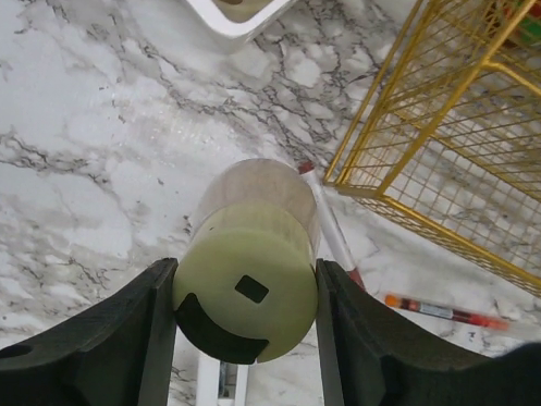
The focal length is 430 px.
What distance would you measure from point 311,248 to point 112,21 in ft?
0.851

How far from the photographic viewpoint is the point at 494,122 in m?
0.360

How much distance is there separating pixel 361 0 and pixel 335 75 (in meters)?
0.062

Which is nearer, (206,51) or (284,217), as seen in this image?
(284,217)

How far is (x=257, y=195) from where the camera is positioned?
15.1cm

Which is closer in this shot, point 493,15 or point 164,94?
point 493,15

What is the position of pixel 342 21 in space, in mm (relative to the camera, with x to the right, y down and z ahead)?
(56, -141, 336)

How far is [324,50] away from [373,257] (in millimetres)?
170

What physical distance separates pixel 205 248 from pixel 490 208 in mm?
317

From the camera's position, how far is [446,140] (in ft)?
1.161

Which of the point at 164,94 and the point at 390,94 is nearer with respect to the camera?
the point at 390,94

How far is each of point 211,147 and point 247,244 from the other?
21.6 cm

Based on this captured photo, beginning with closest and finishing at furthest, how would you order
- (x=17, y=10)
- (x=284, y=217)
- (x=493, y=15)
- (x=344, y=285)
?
1. (x=344, y=285)
2. (x=284, y=217)
3. (x=493, y=15)
4. (x=17, y=10)

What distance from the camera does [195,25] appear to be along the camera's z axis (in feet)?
1.054

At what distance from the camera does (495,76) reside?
0.356 m

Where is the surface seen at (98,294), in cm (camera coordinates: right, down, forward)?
(-13.3, 7.1, 32.6)

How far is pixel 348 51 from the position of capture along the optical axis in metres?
0.338

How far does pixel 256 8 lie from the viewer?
0.917 feet

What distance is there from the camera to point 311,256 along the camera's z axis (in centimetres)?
13.7

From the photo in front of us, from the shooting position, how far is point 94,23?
31.1 cm

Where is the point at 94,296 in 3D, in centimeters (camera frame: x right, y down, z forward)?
(-13.6, 7.2, 32.5)

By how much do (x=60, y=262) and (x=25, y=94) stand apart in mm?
127

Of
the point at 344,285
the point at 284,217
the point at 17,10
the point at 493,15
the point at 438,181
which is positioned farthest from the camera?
the point at 438,181
